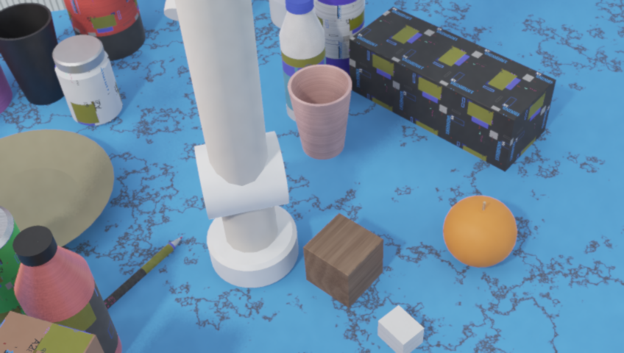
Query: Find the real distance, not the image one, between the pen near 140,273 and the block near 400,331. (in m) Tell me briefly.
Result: Just about 0.261 m.
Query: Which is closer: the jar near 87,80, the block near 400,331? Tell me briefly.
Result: The block.
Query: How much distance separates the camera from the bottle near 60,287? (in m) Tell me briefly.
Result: 0.612 m.
